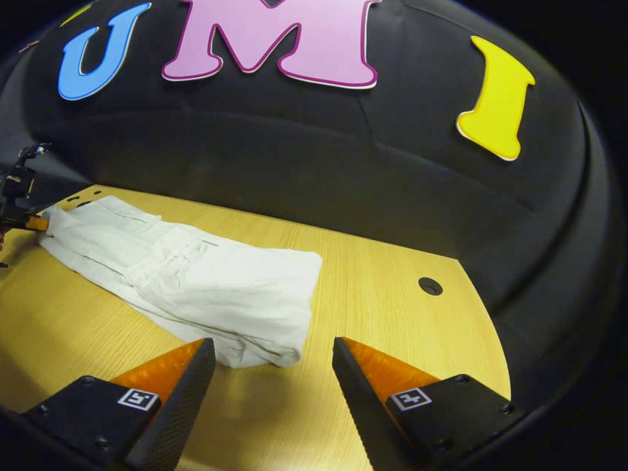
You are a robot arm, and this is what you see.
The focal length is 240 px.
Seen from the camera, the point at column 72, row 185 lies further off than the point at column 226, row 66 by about 0.190 meters.
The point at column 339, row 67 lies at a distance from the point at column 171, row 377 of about 0.424 meters.
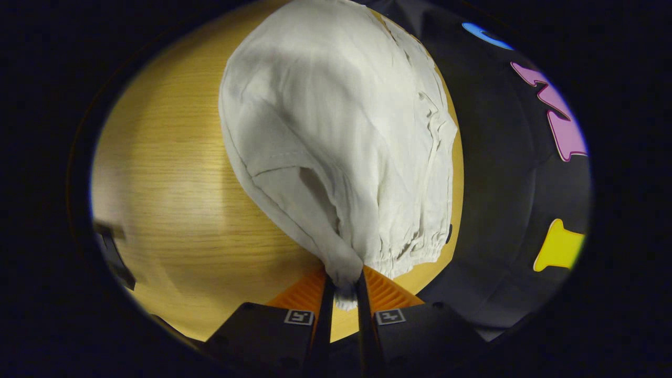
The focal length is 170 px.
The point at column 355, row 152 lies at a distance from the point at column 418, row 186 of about 0.114 meters.
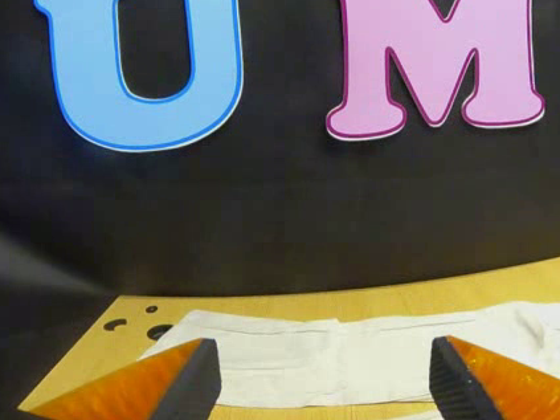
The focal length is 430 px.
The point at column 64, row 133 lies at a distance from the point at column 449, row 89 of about 0.575 meters.
